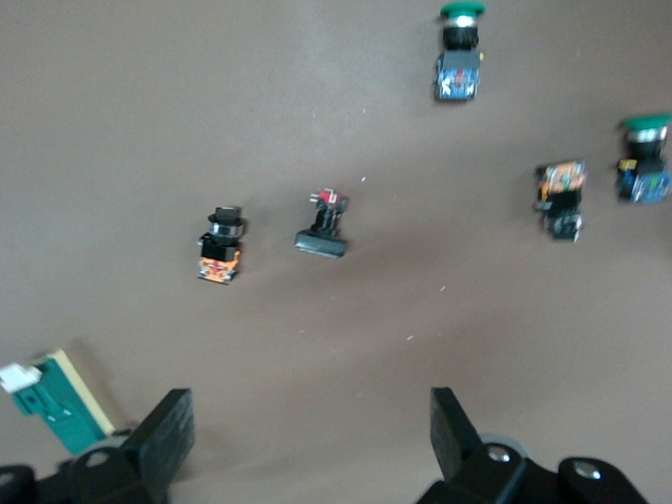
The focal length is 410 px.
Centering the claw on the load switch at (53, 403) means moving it 30.4 centimeters left and 13.9 centimeters down.
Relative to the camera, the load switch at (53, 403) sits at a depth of 44.8 centimeters.
